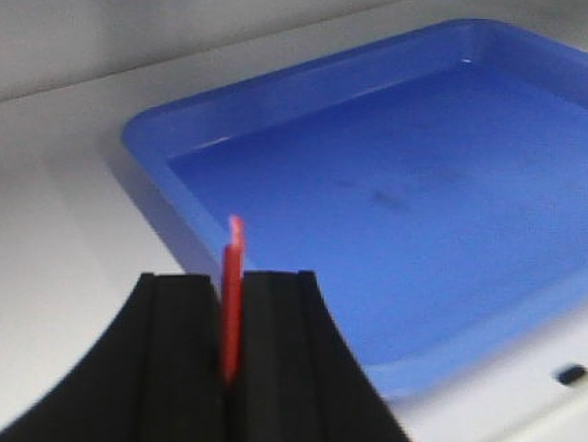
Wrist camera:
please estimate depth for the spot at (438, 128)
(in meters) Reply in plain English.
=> Roughly 0.460 m.
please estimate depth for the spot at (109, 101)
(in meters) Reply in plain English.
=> Roughly 0.510 m.
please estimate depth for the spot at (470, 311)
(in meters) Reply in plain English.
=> Roughly 0.327 m.
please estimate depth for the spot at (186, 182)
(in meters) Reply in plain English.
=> Roughly 0.409 m.
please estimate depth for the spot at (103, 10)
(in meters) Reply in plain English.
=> Roughly 0.527 m.
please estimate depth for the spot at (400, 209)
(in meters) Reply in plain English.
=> Roughly 0.388 m.
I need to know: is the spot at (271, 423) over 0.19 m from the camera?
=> No.
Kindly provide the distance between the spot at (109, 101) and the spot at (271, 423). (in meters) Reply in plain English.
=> About 0.466 m apart.
